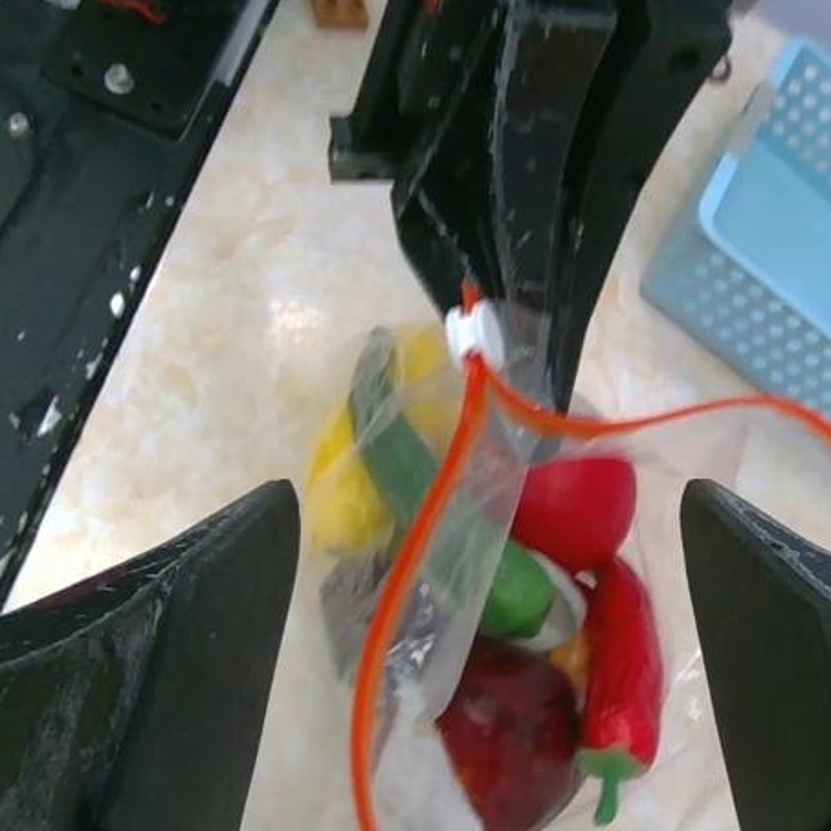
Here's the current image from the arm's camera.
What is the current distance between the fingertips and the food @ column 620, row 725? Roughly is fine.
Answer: About 15 centimetres.
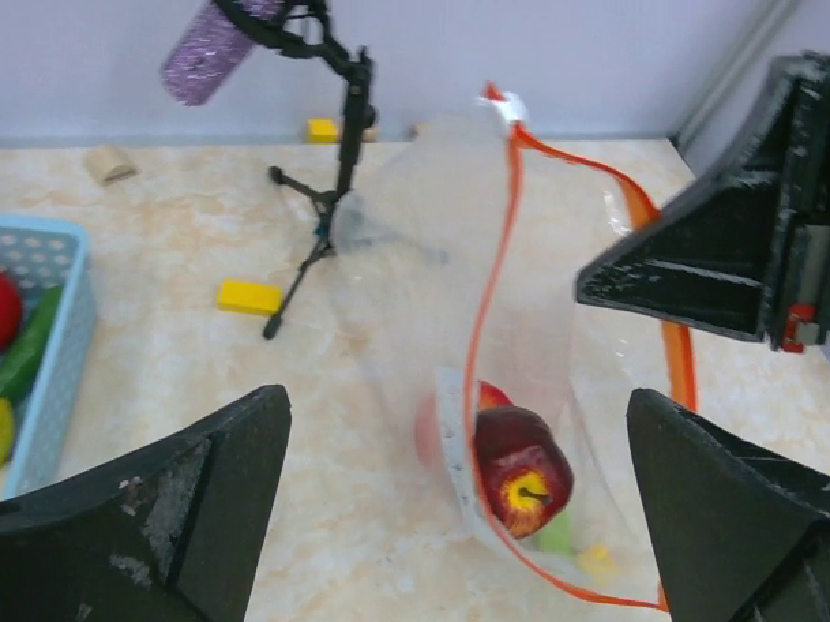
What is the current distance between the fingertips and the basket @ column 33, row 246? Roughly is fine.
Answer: About 40 centimetres.
